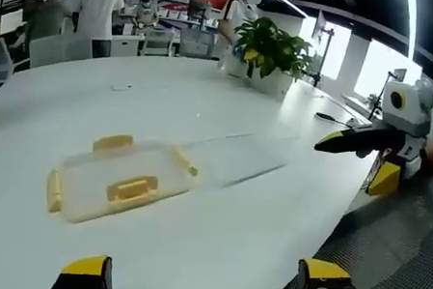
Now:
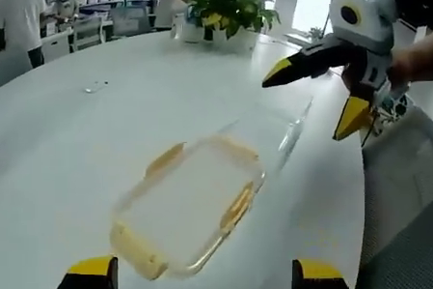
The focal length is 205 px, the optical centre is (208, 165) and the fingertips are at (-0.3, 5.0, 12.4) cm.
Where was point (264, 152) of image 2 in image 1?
[209, 172]
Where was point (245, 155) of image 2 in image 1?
[184, 167]
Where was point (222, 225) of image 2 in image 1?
[109, 198]
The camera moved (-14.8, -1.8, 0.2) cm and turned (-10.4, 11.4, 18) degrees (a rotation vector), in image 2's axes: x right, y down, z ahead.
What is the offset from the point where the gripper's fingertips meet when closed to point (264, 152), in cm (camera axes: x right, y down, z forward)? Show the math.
Same point in image 1: (209, 172)
Lens distortion: small
Corrected for the turn = (209, 172) rotated by (10.4, -11.4, -18) degrees = (164, 141)
Disparity in x = 164 - 264 = -100 px
Pixels from centre = 164 - 208 = -44 px
Depth = (focal length · move right - pixels from centre · move ahead) / disparity = (205 · (-14.8) - (-44) · 0.2) / (-100) = (-3034 - (-8.8)) / (-100) = -3025.2 / (-100) = 30.3 cm
Right of the camera ≈ 8.5 cm
Down from the camera ≈ -2.0 cm
From the fingertips = (right, down, depth) - fingertips = (8.5, -2.0, 30.3) - (-0.3, 5.0, 12.4) = (8.8, -7.0, 17.9) cm
If I closed now, would that point be between the fingertips? no
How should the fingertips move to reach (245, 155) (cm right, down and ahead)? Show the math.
Same point in image 1: (184, 167)
Lens distortion: small
Corrected for the turn = (184, 167) rotated by (10.4, -11.4, -18) degrees = (137, 144)
Disparity in x = 137 - 245 = -108 px
Pixels from centre = 137 - 208 = -71 px
Depth = (focal length · move right - pixels from centre · move ahead) / disparity = (205 · (-14.8) - (-71) · 0.2) / (-108) = (-3034 - (-14.2)) / (-108) = -3019.8 / (-108) = 28.0 cm
Right of the camera = (x - centre x) · depth / focal length = (245 - 208) · 28.0 / 205 = 5.1 cm
Down from the camera = (y - centre y) · depth / focal length = (155 - 165) · 28.0 / 205 = -1.4 cm
From the fingertips = (right, down, depth) - fingertips = (5.1, -1.4, 28.0) - (-0.3, 5.0, 12.4) = (5.4, -6.4, 15.6) cm
If I closed now, would that point be between the fingertips? no
